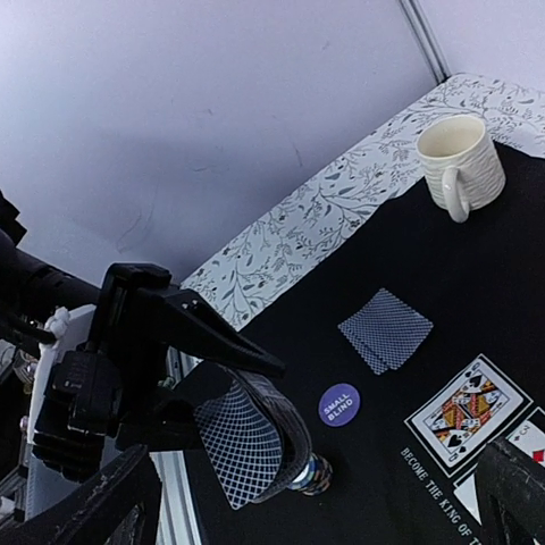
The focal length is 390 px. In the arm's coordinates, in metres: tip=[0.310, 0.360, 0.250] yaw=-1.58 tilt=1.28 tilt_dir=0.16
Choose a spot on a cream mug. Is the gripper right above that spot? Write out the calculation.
Cream mug: pixel (463, 153)
Where the gripper would land: (472, 526)
Offset right in the picture ≈ 0.104 m (measured parallel to the ground, though from here the point appears left of the landing spot)
Offset up in the picture ≈ 0.336 m
Picture right, in the arm's axes = (cos(yaw), sin(yaw)) = (cos(-1.58), sin(-1.58)) = (-0.009, -1.000)
Picture up, in the arm's axes = (-sin(yaw), cos(yaw)) = (1.000, -0.009)
Move = offset right × picture right + offset up × picture up = 0.104 × (-0.009, -1.000) + 0.336 × (1.000, -0.009) = (0.335, -0.107) m
New position = tip + move = (0.310, 0.360) + (0.335, -0.107) = (0.645, 0.253) m
Length of the move = √(0.335² + (-0.107)²) = 0.352 m
Lined up (within 0.02 m)? 0.352 ≥ 0.02, so no
